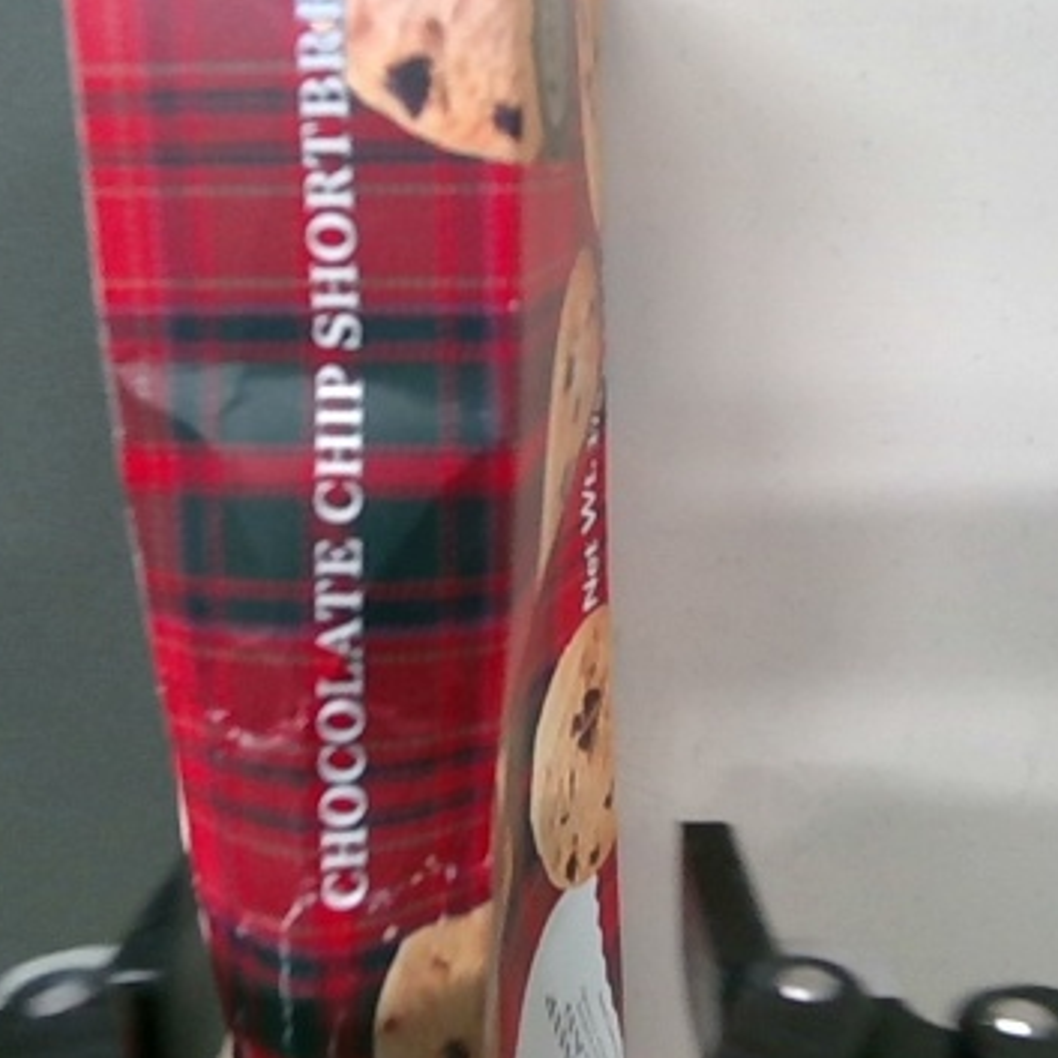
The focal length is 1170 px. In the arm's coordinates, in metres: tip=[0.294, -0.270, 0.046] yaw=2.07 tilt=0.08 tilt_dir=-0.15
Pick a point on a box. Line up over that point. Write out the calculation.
Box: at (379, 502)
Where the gripper would land: (479, 732)
Offset right in the image ≈ 0.001 m
Offset up in the image ≈ 0.064 m
Image right, in the arm's axes = (cos(yaw), sin(yaw)) = (cos(2.07), sin(2.07)) = (-0.479, 0.878)
Image up, in the arm's axes = (-sin(yaw), cos(yaw)) = (-0.878, -0.479)
Move = offset right × image right + offset up × image up = 0.001 × (-0.479, 0.878) + 0.064 × (-0.878, -0.479) = (-0.057, -0.030) m
New position = tip + move = (0.294, -0.270) + (-0.057, -0.030) = (0.237, -0.300) m
Length of the move = √((-0.057)² + (-0.030)²) = 0.064 m
Already lined up (within 0.02 m)? 0.064 ≥ 0.02, so no
